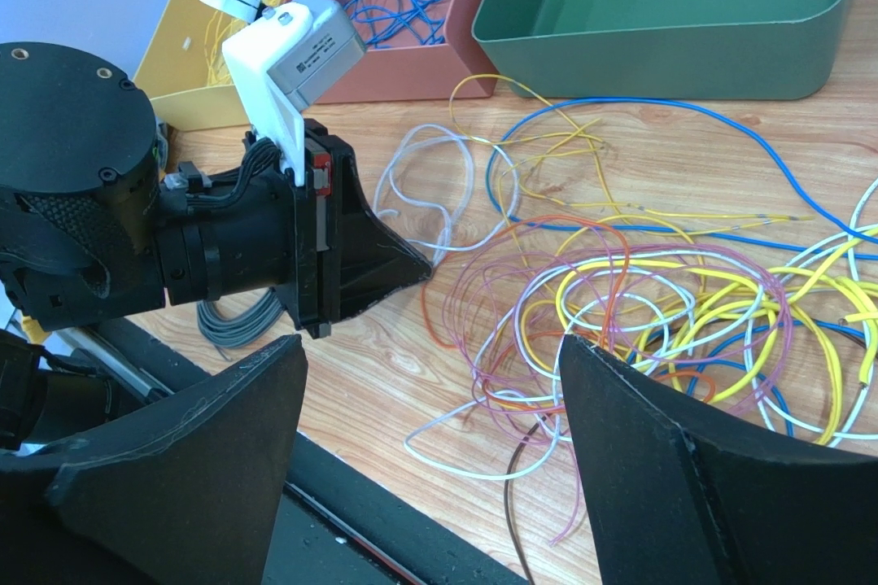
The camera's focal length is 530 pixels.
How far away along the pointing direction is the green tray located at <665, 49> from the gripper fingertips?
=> The green tray located at <665, 49> is 17.5 centimeters ahead.
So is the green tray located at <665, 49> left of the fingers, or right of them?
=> My answer: right.
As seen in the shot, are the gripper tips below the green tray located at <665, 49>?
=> Yes.
